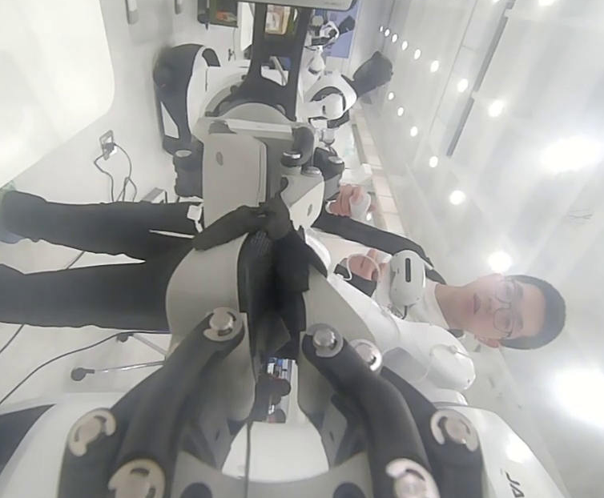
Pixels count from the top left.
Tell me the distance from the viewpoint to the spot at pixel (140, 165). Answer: The spot at pixel (140, 165) sits about 212.8 centimeters away.
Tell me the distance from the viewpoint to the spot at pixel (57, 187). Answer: The spot at pixel (57, 187) sits about 139.6 centimeters away.
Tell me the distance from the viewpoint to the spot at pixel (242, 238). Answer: The spot at pixel (242, 238) sits about 12.8 centimeters away.
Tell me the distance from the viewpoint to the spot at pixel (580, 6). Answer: The spot at pixel (580, 6) sits about 462.1 centimeters away.
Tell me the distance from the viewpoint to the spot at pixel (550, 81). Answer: The spot at pixel (550, 81) sits about 490.3 centimeters away.
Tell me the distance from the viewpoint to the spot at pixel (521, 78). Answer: The spot at pixel (521, 78) sits about 526.2 centimeters away.
